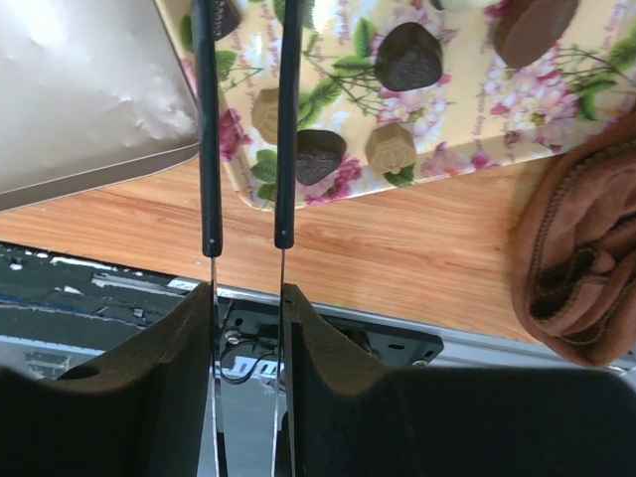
How far forward must the end effector still travel before its fingertips draw level with the flower-print tray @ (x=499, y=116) in cm? Round it. Format: JSON
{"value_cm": 12}
the rust-brown cloth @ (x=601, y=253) less than 50 cm from the end effector fingertips
Format: JSON
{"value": true}
What lateral offset separates the flower-print tray from the gripper's fingertips in cm? Round it. Format: JSON Positive means left.
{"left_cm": -13}
